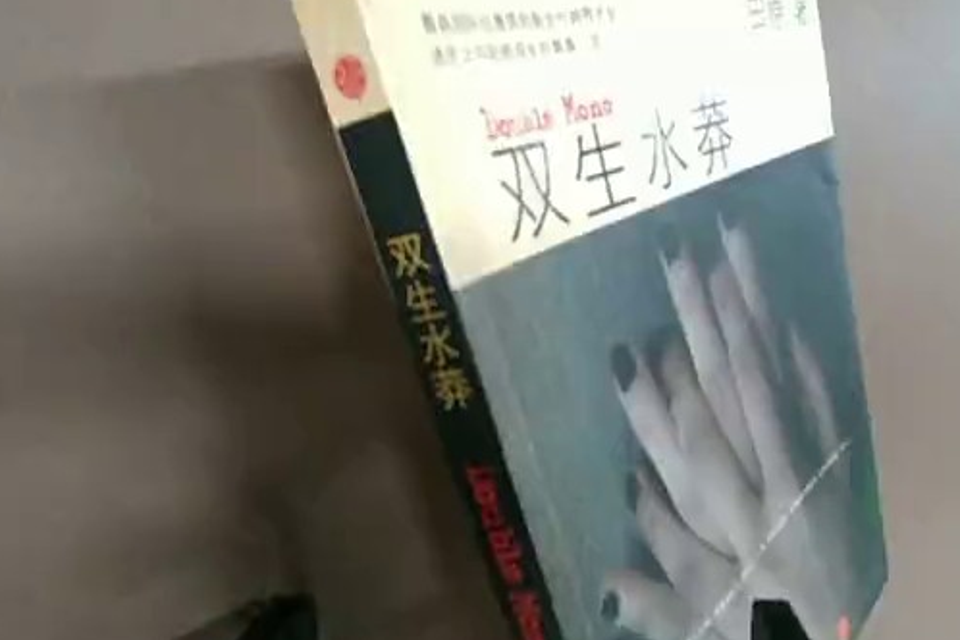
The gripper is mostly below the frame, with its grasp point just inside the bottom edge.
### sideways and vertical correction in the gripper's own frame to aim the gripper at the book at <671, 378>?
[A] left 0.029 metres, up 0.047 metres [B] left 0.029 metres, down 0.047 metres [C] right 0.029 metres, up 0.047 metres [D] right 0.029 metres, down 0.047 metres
C

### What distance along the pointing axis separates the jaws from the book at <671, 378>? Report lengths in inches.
0.6 inches.

